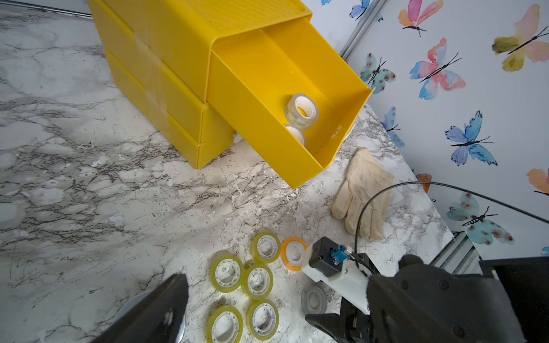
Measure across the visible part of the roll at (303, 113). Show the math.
True size: about 4.3 cm
Opposite edges: (289, 102), (314, 123)
Apparent size = sqrt((314 - 289)^2 + (123 - 102)^2) = 33 px
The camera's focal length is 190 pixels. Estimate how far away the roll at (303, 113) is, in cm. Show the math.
Distance from the camera = focal length * true size / apparent size = 190 * 4.3 / 33 = 24.8 cm
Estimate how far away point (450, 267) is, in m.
0.496
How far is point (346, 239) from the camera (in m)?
0.404
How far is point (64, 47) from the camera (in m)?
0.338
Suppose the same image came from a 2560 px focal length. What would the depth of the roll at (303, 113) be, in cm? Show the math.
Distance from the camera = focal length * true size / apparent size = 2560 * 4.3 / 33 = 333.6 cm
